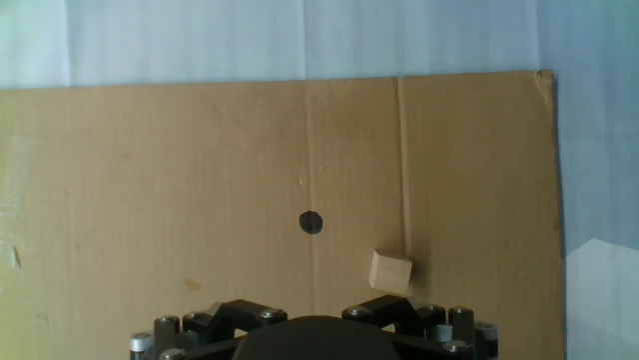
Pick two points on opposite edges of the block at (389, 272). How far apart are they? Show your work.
Physical span ≈ 3.5 cm
Opposite edges: (370, 269), (409, 276)
Span in pixels = √((409 - 370)² + (276 - 269)²) = 40 px
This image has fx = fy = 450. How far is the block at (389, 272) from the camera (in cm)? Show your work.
Distance = focal length · physical span / span in pixels = 450 · 3.5 / 40 = 39.4 cm
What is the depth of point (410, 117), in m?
0.419
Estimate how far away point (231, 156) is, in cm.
41.5
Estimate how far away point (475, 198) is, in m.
0.418
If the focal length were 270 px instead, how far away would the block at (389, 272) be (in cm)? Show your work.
Distance = focal length · physical span / span in pixels = 270 · 3.5 / 40 = 23.6 cm
